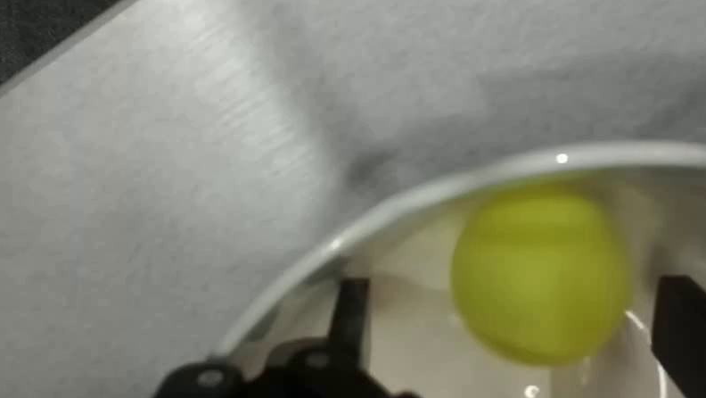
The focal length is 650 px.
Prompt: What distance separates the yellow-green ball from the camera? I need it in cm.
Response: 16 centimetres.

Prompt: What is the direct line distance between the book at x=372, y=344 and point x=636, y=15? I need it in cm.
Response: Not in view.

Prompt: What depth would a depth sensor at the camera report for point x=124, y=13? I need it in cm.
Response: 18 centimetres.

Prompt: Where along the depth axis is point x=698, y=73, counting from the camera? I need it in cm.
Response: 17 centimetres.

